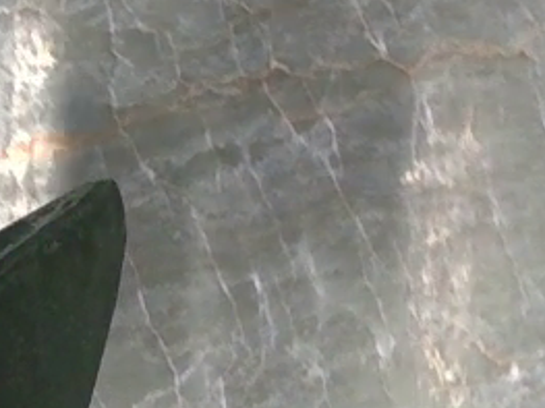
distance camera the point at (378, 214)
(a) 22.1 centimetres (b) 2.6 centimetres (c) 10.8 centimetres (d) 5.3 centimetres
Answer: a
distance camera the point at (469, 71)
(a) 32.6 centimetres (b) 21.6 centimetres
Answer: b
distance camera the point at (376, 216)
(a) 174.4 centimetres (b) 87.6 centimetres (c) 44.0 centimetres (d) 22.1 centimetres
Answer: d
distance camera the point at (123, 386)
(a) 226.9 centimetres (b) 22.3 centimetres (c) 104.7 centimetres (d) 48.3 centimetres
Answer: b
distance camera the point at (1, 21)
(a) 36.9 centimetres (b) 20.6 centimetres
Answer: b
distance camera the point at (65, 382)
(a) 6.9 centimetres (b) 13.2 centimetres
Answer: b
